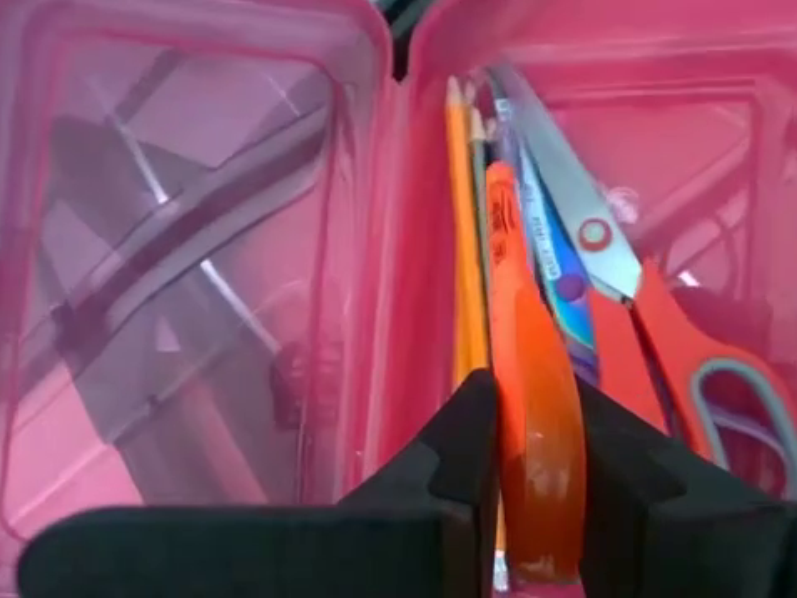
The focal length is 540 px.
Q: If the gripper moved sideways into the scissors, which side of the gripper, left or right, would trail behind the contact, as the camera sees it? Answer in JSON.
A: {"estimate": "left"}
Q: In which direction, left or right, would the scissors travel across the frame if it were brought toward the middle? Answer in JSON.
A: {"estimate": "left"}
